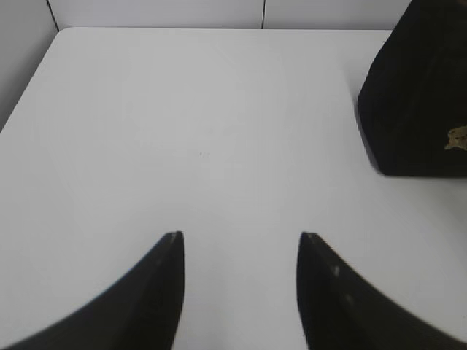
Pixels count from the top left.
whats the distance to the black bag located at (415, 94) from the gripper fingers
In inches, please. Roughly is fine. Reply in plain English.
The distance from the fingertips to the black bag located at (415, 94) is 13 in.
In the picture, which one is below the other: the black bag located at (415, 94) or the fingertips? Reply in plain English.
The fingertips appear below the black bag located at (415, 94) in the picture.
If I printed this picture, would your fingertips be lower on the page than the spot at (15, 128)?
Yes.
